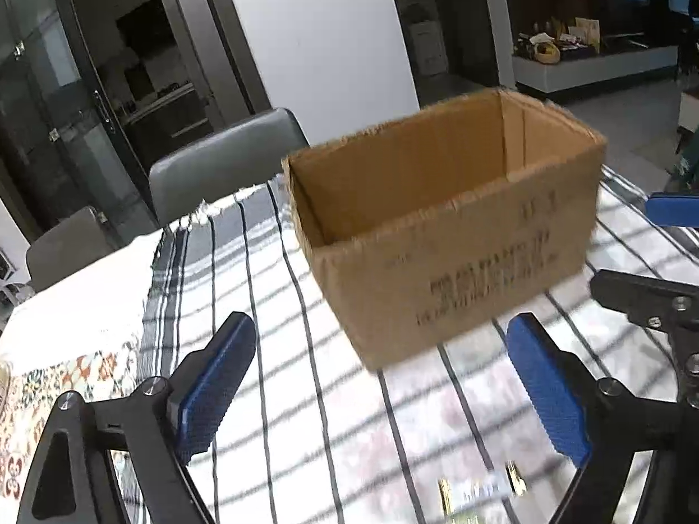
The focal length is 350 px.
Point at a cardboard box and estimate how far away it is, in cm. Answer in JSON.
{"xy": [440, 223], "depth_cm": 20.2}
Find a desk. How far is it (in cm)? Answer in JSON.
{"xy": [327, 429], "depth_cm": 25.1}
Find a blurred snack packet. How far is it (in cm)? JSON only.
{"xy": [477, 497], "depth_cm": 17.9}
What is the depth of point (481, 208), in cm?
20.6
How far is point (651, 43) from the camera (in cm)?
207.4
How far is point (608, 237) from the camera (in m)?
0.33
